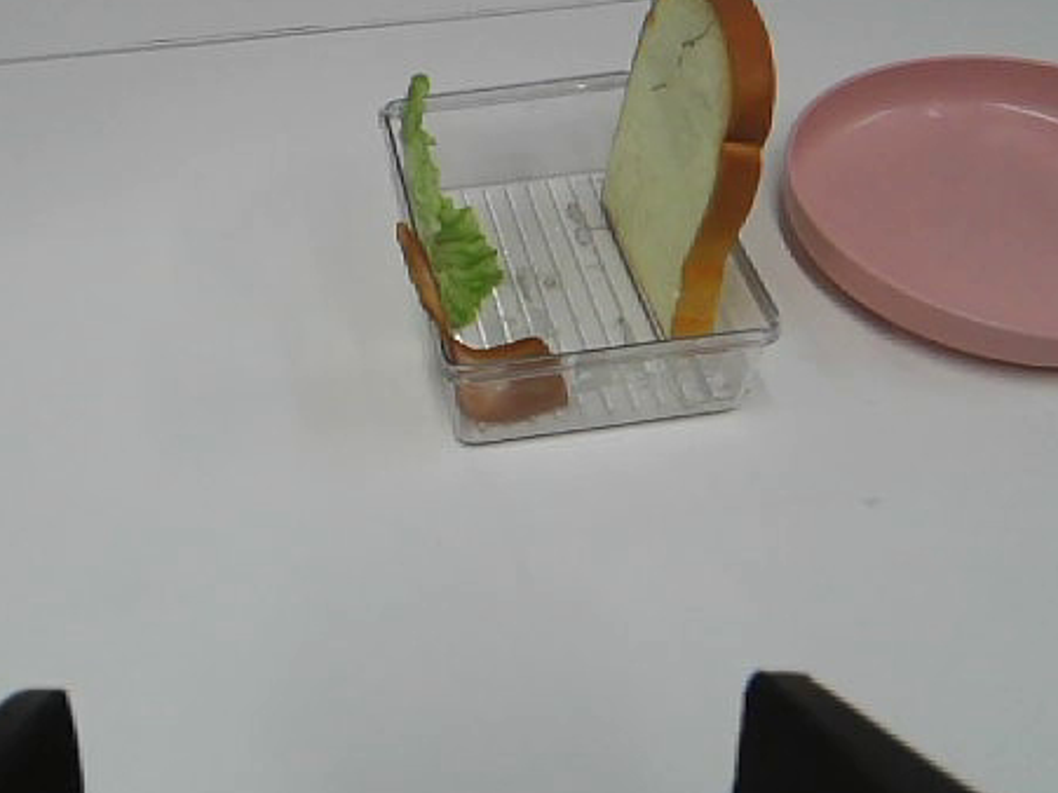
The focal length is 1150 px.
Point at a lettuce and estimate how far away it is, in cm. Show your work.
Pixel: (463, 261)
Edges: (406, 101), (479, 304)
Size in pixels = √((479 − 406)² + (304 − 101)²) = 216 px
Physical size ≈ 9.5 cm
Depth = focal length × physical size / size in pixels = 1150 × 9.5 / 216 = 50.6 cm
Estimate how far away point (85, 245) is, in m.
0.568
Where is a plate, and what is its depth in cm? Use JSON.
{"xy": [970, 193], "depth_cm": 56.5}
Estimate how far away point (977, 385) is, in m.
0.489
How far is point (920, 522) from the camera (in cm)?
44.4
